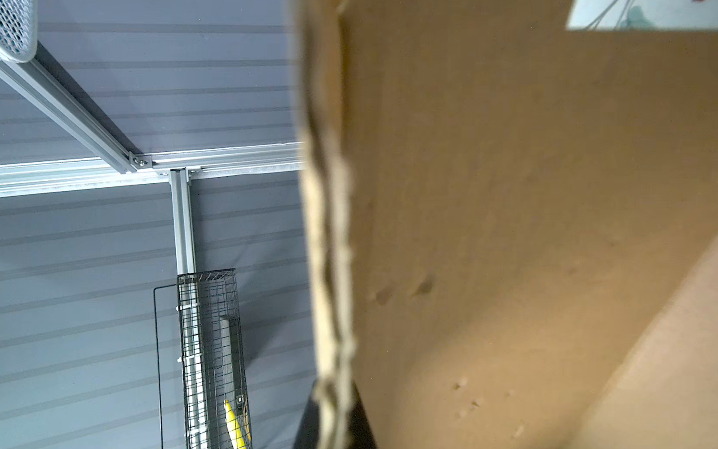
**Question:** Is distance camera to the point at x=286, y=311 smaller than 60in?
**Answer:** yes

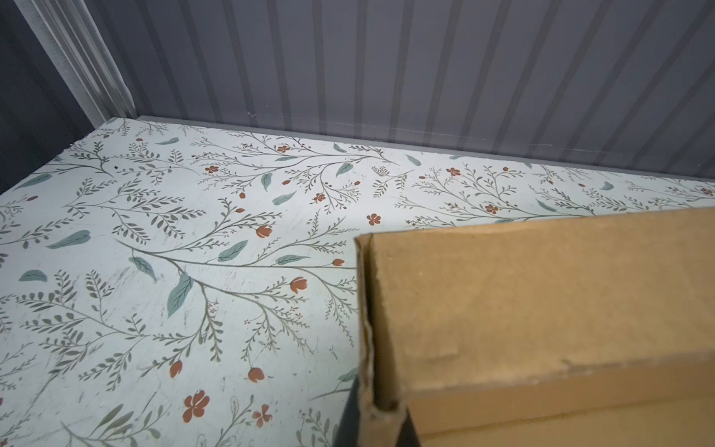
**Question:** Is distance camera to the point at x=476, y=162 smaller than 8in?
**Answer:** no

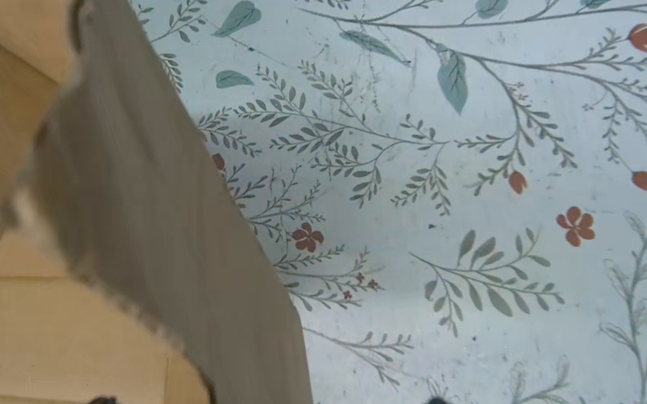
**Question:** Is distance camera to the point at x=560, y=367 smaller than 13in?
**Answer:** yes

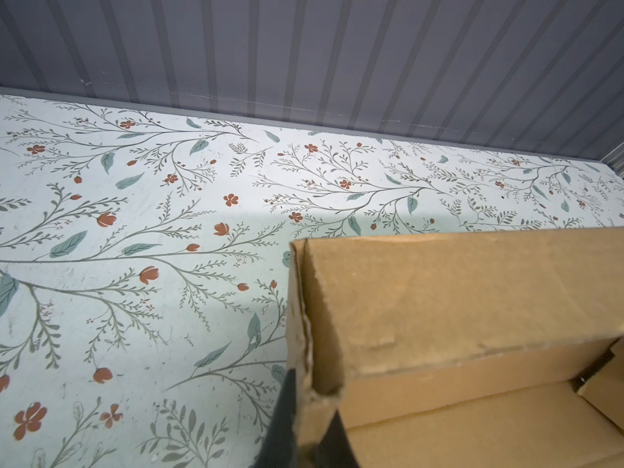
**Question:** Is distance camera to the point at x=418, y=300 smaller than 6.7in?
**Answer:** yes

